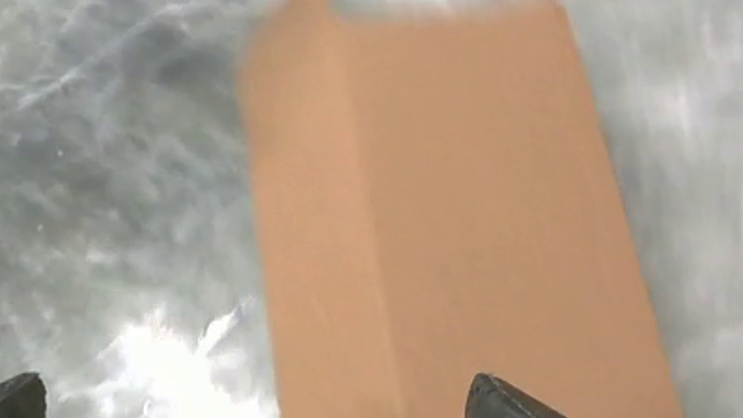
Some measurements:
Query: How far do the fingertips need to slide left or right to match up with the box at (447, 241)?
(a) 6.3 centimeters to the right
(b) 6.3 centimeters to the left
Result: (a) 6.3 centimeters to the right
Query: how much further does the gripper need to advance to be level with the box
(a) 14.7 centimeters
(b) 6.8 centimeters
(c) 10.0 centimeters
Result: (c) 10.0 centimeters
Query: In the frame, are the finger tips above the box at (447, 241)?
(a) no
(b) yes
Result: (a) no
